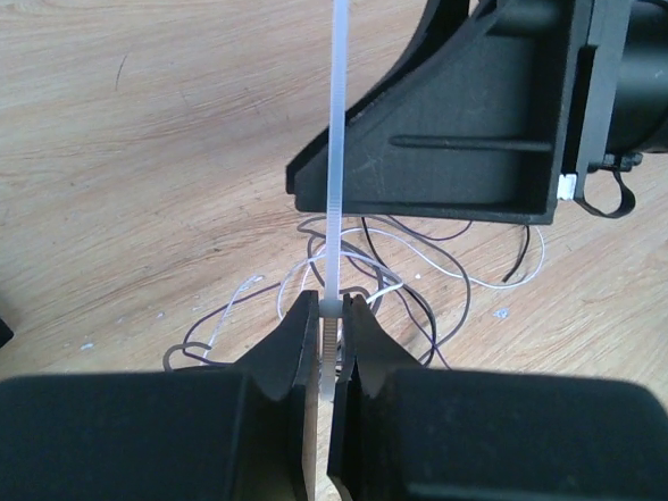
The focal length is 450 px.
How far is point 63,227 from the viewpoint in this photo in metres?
0.34

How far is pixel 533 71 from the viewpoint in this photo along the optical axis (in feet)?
0.47

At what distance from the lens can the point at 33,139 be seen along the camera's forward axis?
358 mm

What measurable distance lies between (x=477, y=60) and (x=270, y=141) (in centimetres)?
29.6

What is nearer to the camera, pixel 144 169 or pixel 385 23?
pixel 144 169

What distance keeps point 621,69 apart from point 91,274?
341mm

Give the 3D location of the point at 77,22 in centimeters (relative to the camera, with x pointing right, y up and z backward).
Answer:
(-23.9, 21.3, -41.1)

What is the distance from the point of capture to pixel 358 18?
19.82 inches

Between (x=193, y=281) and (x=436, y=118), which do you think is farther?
(x=193, y=281)

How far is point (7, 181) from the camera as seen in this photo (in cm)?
34.0

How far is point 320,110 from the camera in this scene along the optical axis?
442 millimetres

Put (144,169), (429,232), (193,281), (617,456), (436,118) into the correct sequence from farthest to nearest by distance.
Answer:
(429,232)
(144,169)
(193,281)
(436,118)
(617,456)

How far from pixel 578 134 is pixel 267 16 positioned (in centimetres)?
41.9

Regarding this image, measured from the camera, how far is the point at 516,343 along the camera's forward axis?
396 millimetres

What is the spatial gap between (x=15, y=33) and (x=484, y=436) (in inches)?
19.95

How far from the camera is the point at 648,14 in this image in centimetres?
15.5

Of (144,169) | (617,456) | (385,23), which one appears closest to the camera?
(617,456)

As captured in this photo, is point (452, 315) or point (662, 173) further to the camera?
point (662, 173)

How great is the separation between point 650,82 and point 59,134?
400mm

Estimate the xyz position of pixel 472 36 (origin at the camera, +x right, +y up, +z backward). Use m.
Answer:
(0.042, 0.066, -0.137)

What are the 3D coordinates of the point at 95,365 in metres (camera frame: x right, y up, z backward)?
(-0.167, -0.080, -0.307)

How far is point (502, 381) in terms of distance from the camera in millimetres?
34

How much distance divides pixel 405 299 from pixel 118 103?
11.99 inches
